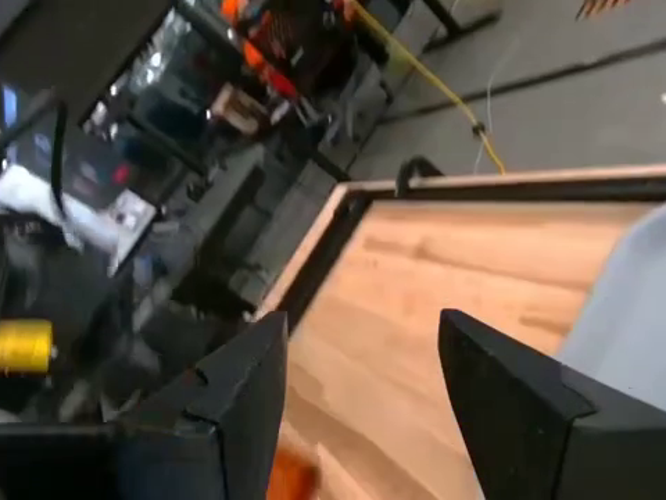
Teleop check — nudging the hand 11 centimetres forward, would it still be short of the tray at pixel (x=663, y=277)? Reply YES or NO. YES
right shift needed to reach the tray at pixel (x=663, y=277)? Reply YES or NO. YES
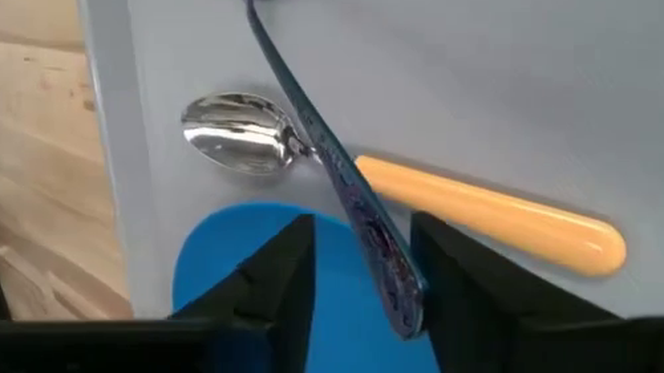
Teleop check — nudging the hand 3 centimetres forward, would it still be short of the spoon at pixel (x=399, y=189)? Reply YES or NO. YES
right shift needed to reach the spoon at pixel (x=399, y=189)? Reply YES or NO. YES
